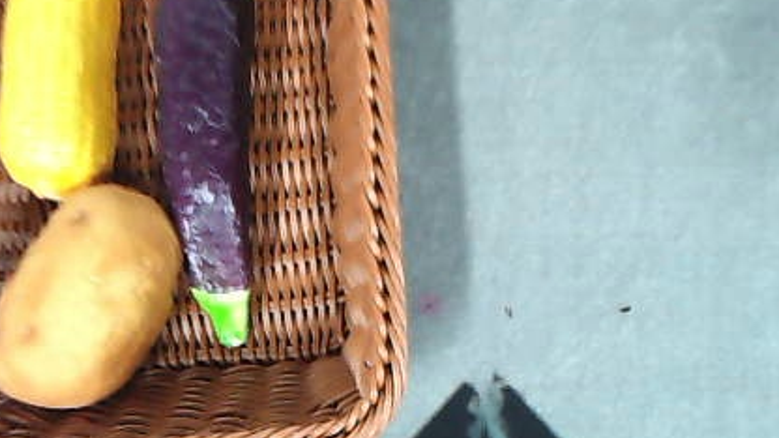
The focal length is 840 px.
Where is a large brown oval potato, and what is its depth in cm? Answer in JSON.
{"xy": [81, 292], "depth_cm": 31.5}
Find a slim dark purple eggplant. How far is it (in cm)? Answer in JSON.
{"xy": [205, 130], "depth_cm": 33.9}
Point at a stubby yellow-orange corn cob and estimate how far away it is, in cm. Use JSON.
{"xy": [57, 42], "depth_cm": 33.9}
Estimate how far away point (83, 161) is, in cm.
33.6
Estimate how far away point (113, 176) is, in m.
0.373
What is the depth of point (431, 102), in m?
0.385
